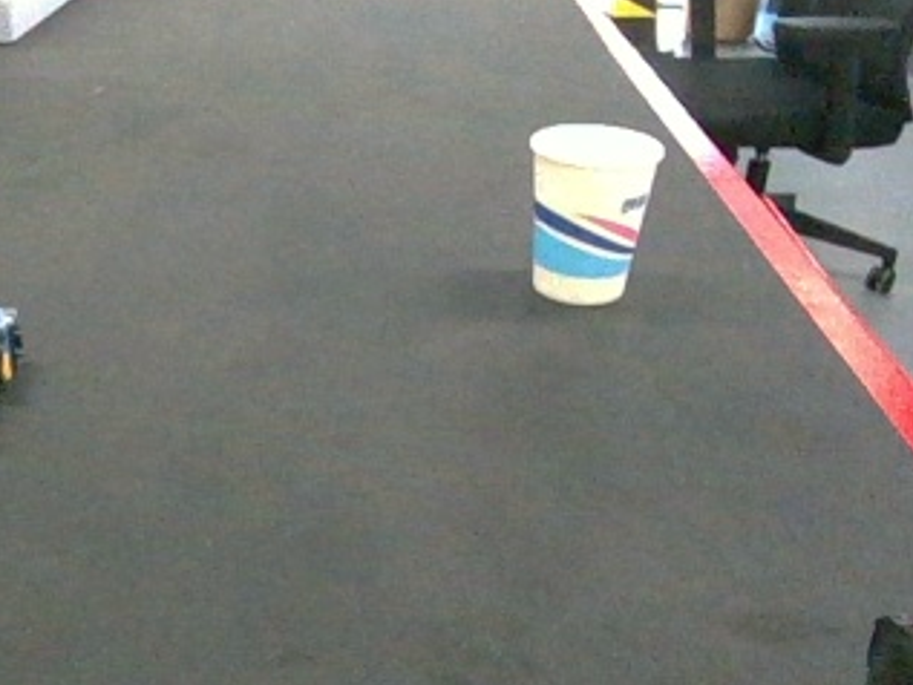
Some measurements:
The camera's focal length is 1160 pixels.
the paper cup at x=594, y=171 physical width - 0.061 m
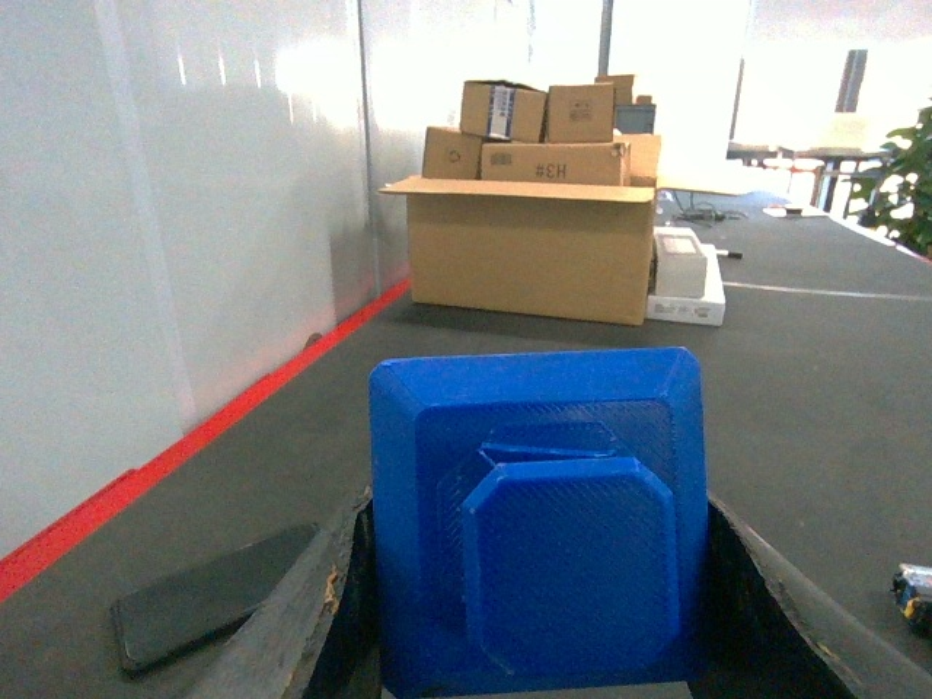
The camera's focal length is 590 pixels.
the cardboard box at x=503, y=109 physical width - 0.102 m
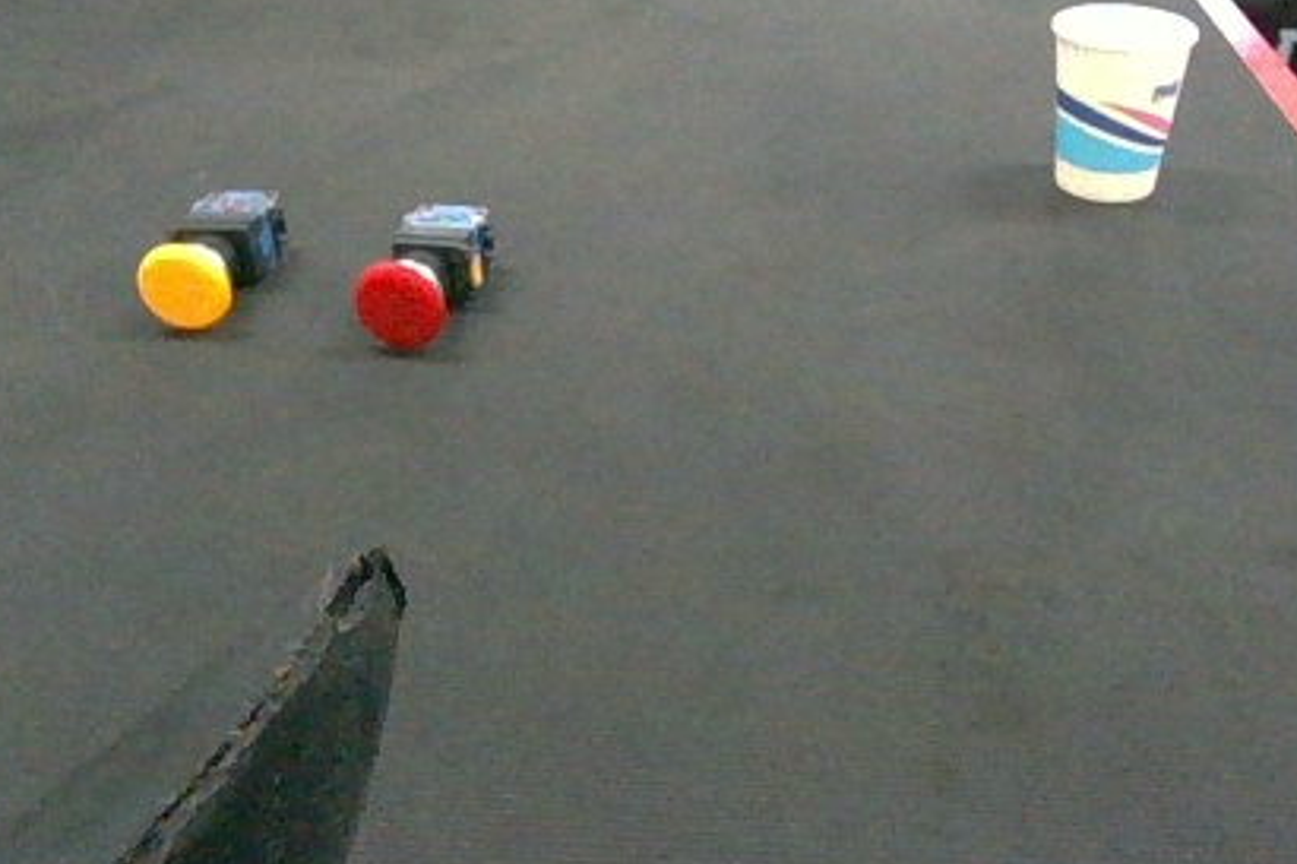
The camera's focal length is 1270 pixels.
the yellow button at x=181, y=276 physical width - 0.040 m
